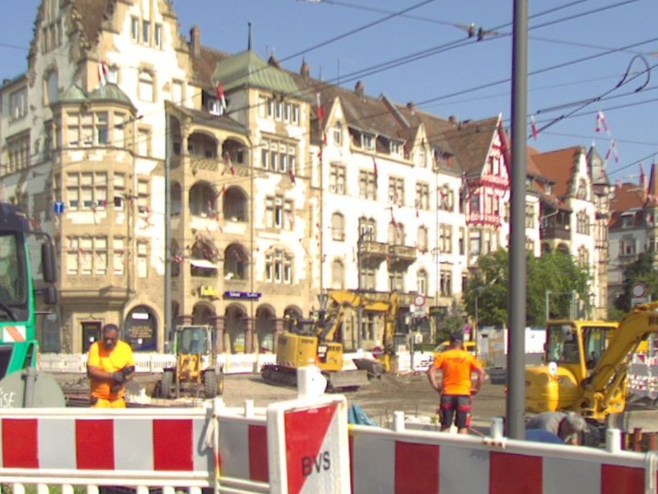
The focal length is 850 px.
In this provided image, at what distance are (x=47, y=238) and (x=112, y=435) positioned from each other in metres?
2.34

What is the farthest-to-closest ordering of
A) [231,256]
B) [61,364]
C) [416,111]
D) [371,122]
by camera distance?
[231,256] > [61,364] > [371,122] > [416,111]

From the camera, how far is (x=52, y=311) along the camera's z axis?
26.7 feet

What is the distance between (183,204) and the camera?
50570 mm

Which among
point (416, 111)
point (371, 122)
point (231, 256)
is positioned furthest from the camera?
point (231, 256)

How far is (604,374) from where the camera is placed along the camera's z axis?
681 inches

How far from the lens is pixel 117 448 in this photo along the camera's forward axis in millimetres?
9057

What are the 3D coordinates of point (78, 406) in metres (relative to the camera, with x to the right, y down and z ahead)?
(-1.24, 0.76, 4.00)

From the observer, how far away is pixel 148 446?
11.6 m

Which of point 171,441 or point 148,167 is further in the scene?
point 148,167

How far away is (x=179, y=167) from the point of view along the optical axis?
167ft

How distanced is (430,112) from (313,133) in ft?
1.78

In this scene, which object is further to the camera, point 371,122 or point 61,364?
point 61,364

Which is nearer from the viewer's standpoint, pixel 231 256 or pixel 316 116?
pixel 316 116

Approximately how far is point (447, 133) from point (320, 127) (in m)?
0.61

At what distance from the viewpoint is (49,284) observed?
8.23 metres

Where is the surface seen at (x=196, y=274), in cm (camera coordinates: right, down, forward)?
(-851, 170, 5327)

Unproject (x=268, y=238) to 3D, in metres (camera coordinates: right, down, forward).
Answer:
(-4.08, -0.56, 55.37)

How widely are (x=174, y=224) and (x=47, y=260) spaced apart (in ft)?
142

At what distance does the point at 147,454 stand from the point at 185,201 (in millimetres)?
40636

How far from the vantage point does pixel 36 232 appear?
8098 mm

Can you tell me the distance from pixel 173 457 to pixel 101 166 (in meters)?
38.0

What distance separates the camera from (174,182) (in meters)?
51.2
